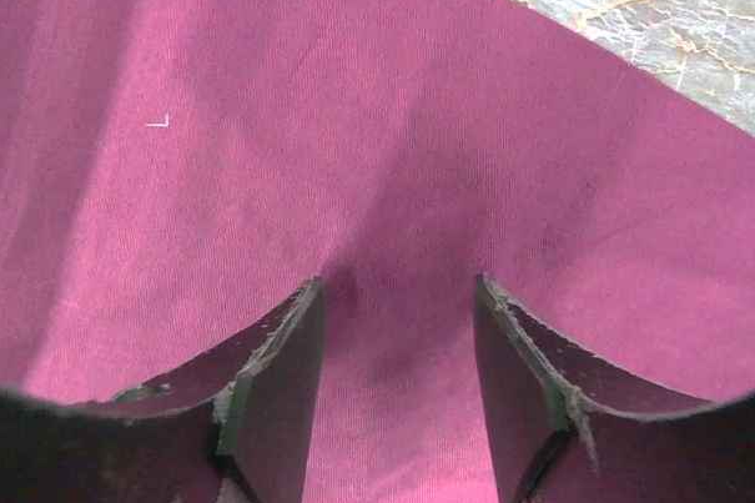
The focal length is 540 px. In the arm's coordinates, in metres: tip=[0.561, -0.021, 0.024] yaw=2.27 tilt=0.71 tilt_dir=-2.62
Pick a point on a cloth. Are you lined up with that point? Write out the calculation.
Cloth: pixel (408, 144)
Spot straight below the gripper: (393, 281)
Gap right in the picture ≈ 0.004 m
Gap up in the picture ≈ 0.040 m
Picture right, in the arm's axes = (cos(yaw), sin(yaw)) = (cos(2.27), sin(2.27)) = (-0.644, 0.765)
Picture up, in the arm's axes = (-sin(yaw), cos(yaw)) = (-0.765, -0.644)
Move = gap right × picture right + gap up × picture up = 0.004 × (-0.644, 0.765) + 0.040 × (-0.765, -0.644) = (-0.033, -0.023) m
Goal = tip + move = (0.561, -0.021) + (-0.033, -0.023) = (0.528, -0.044) m
Distance to move = √((-0.033)² + (-0.023)²) = 0.040 m
Lined up (within 0.02 m)? 0.040 ≥ 0.02, so no
